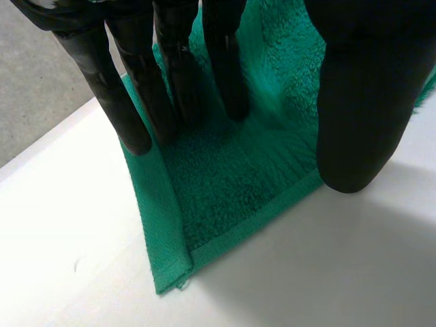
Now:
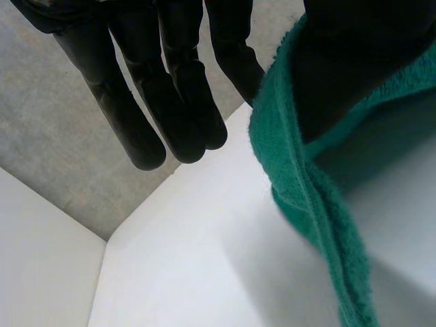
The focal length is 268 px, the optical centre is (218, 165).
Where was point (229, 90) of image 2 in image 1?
[70, 82]
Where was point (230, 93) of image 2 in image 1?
[71, 85]
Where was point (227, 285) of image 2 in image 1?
out of view
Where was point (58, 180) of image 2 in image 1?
out of view
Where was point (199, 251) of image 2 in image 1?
out of view
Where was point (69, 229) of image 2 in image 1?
out of view
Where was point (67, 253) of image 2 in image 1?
out of view
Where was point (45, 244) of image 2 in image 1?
out of view
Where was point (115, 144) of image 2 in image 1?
out of view
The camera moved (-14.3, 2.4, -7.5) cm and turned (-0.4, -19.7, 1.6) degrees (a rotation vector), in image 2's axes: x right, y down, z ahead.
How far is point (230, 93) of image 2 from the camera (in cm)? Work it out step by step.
In image 1: (71, 85)
Lens distortion: small
With the camera's turn undone = (71, 85) rotated by (0.4, 19.7, -1.6) degrees = (173, 95)
Shift in x = 173 - 230 = -57 px
Pixels from centre = 173 - 218 = -45 px
Depth = (focal length * move right - pixels from centre * move ahead) / shift = (268 * (-14.3) - (-45) * (-7.5)) / (-57) = (-3832.4 - 337.5) / (-57) = -4169.9 / (-57) = 73.2 cm
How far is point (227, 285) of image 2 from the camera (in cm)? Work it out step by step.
In image 1: out of view, so can't triangulate
Estimated depth ≈ 27.7 cm
